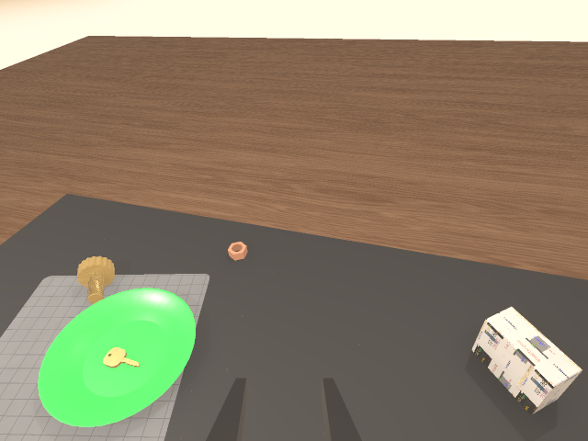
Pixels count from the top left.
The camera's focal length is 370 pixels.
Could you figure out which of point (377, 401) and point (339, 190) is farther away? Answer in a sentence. Seen from the camera, of point (377, 401) and point (339, 190) the further one is point (339, 190).
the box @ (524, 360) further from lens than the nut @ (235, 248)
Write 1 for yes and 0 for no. 0
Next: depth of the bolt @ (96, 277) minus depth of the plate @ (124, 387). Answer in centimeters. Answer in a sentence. Relative to the plate @ (124, 387), the bolt @ (96, 277) is further back by 9.7 centimetres.
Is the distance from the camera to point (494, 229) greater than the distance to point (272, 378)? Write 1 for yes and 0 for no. 1
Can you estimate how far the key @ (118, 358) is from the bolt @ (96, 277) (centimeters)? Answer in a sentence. Going straight from the bolt @ (96, 277) to the key @ (118, 358) covers 13.1 centimetres.
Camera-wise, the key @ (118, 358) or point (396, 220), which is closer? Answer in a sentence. Of the key @ (118, 358) and point (396, 220), the camera is closer to the key @ (118, 358).
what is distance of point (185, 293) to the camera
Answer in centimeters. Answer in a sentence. Point (185, 293) lies at roughly 52.6 centimetres from the camera.
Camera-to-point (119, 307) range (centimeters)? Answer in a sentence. Point (119, 307) appears at a camera distance of 49.7 centimetres.
